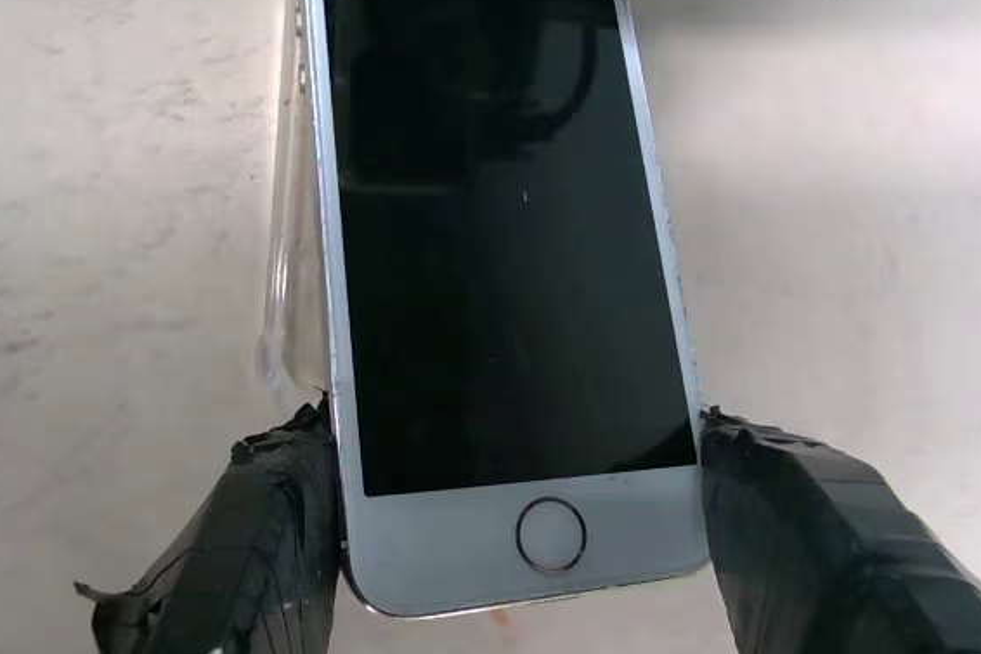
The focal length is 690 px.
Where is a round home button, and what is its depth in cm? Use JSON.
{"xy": [552, 536], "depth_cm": 9.5}
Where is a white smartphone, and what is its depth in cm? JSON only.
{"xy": [470, 467], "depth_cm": 9.4}
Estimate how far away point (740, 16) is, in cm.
15.0
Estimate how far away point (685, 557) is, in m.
0.10
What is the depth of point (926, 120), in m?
0.16
